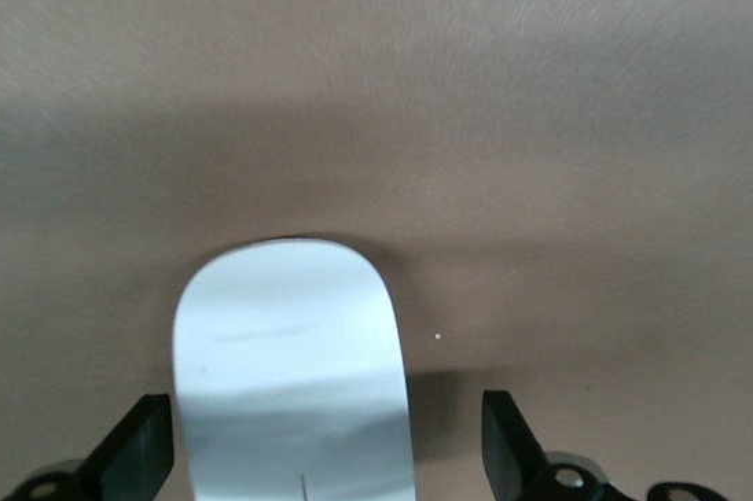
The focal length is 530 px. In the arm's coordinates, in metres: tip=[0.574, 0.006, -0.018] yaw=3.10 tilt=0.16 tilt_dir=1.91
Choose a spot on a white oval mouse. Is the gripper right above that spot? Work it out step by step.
White oval mouse: pixel (293, 394)
Spot straight below the gripper: (329, 403)
Offset right in the picture ≈ -0.009 m
Offset up in the picture ≈ 0.019 m
Picture right, in the arm's axes = (cos(yaw), sin(yaw)) = (cos(3.10), sin(3.10)) = (-0.999, 0.042)
Picture up, in the arm's axes = (-sin(yaw), cos(yaw)) = (-0.042, -0.999)
Move = offset right · picture right + offset up · picture up = -0.009 · (-0.999, 0.042) + 0.019 · (-0.042, -0.999) = (0.008, -0.019) m
Goal = tip + move = (0.574, 0.006) + (0.008, -0.019) = (0.582, -0.013) m
Distance to move = √(0.008² + (-0.019)²) = 0.021 m
Lined up (within 0.02 m)? 0.021 ≥ 0.02, so no
